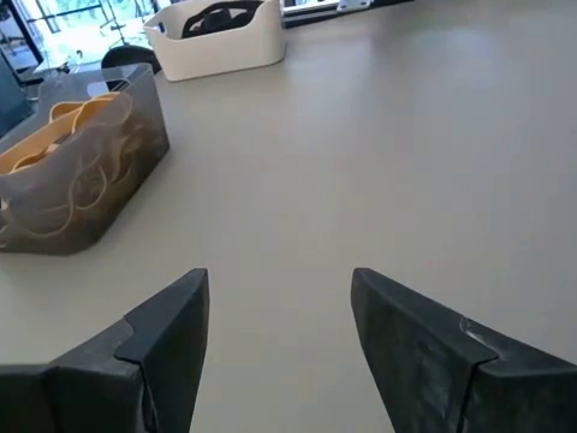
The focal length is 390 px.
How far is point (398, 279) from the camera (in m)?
0.22
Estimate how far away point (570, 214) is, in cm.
22.7
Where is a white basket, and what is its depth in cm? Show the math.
Location: (247, 47)
Edges: (152, 46), (281, 23)
Size in pixels = √((281 − 152)² + (46 − 23)²) = 131 px
Real size ≈ 18.0 cm
Distance = focal length × real size ÷ size in pixels = 390 × 18.0 ÷ 131 = 53.6 cm
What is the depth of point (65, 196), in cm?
28.8
